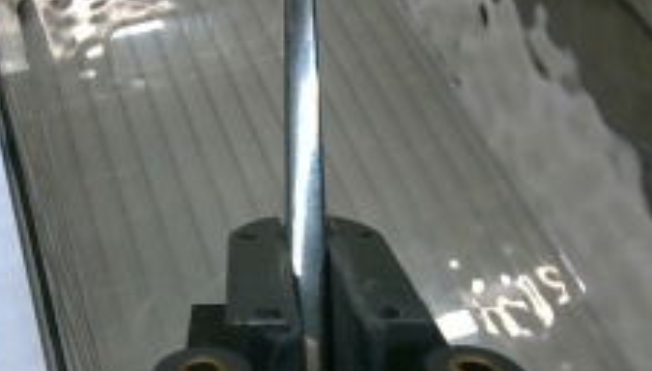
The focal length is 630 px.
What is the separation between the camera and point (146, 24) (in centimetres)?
24.3

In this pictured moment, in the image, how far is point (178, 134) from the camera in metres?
0.217

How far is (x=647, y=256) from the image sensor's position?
180 millimetres

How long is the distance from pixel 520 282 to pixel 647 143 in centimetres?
5.7

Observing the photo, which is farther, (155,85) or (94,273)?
(155,85)

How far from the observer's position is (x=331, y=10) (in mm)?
260

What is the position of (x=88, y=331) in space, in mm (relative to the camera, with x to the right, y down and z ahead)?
(-69, 43, 174)

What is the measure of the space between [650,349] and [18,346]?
0.181m

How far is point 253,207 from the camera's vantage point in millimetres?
206

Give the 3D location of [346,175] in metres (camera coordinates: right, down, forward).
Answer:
(0.006, -0.003, 0.218)

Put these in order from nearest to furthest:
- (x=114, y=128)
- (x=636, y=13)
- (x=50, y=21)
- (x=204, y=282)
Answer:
(x=636, y=13), (x=204, y=282), (x=114, y=128), (x=50, y=21)

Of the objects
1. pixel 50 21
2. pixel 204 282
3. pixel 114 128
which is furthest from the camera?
pixel 50 21

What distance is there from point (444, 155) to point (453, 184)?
1.2cm

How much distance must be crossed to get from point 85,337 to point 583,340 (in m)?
0.149

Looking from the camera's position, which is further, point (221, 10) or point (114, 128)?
point (221, 10)

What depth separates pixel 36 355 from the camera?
0.170m

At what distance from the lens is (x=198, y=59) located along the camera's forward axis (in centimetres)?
23.7

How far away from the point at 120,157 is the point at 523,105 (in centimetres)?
13.3

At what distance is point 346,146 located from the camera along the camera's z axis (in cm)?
22.5

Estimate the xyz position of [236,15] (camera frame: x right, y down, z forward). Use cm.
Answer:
(-3.6, -6.7, 25.2)

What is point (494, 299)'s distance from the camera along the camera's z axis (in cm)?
20.1

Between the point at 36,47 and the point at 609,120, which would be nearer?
the point at 609,120

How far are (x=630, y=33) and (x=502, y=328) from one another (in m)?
0.088
